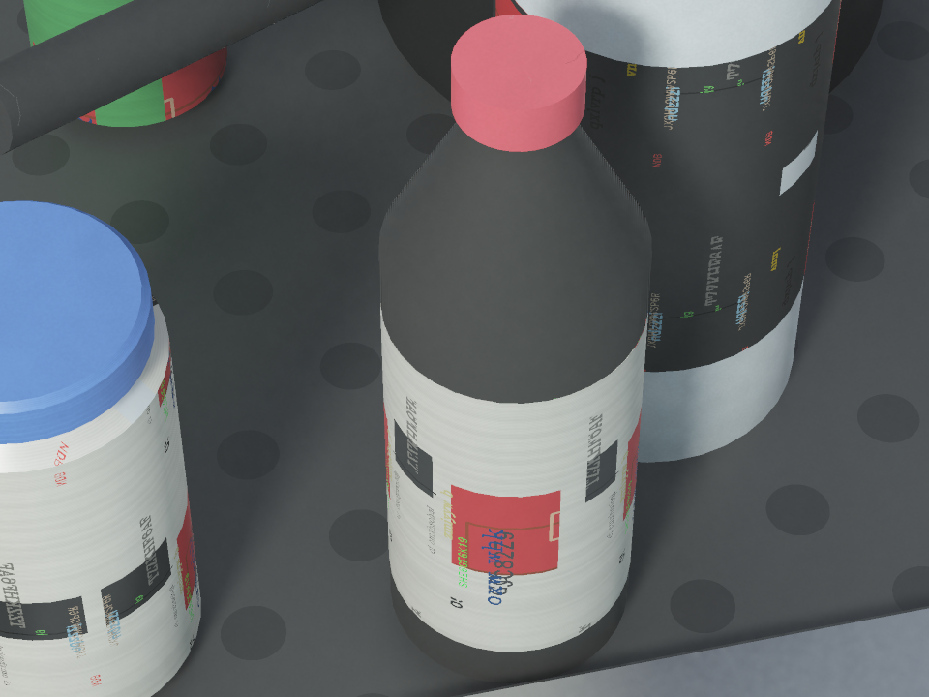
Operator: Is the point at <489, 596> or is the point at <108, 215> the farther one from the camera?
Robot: The point at <108, 215>
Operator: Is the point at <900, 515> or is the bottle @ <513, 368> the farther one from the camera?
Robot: The point at <900, 515>
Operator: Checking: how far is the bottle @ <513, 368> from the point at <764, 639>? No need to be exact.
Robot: About 14 centimetres
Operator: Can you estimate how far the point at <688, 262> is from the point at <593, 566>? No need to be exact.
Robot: About 8 centimetres
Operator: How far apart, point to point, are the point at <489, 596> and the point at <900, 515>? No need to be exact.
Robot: About 13 centimetres
